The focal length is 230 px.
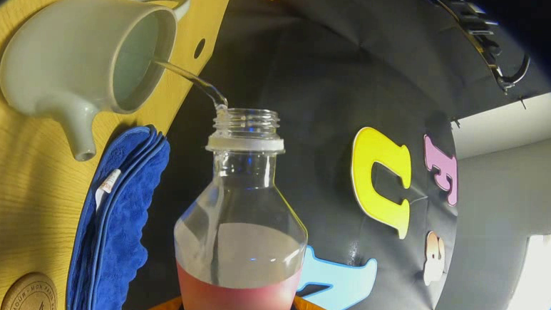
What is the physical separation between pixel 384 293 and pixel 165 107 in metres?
0.761

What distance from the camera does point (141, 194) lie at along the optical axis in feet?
0.836

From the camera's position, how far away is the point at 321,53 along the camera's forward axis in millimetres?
639

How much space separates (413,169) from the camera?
2.338 feet

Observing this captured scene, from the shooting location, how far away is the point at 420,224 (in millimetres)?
661

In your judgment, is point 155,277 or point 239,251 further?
point 155,277

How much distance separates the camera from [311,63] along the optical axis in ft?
1.994

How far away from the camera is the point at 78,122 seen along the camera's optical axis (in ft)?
0.196

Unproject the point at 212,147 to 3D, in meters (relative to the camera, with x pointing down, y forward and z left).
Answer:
(-0.004, 0.088, 0.024)

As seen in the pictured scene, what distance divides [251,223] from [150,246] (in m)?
0.371

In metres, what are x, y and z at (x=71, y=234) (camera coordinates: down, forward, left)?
(0.071, 0.132, 0.182)

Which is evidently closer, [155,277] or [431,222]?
[155,277]

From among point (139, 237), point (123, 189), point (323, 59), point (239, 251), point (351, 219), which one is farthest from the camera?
point (323, 59)

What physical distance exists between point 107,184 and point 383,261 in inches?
26.05

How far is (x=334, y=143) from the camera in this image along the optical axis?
0.567 m

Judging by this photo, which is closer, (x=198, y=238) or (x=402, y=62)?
(x=198, y=238)

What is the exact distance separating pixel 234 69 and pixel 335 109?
0.279 meters

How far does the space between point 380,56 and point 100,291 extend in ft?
3.313

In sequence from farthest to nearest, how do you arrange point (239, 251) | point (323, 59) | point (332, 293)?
point (323, 59), point (332, 293), point (239, 251)

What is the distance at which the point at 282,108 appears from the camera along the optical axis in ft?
1.775

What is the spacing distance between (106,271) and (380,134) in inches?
28.99

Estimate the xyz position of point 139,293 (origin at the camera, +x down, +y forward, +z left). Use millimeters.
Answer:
(284, 291, 248)

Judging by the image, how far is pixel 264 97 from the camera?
531 millimetres
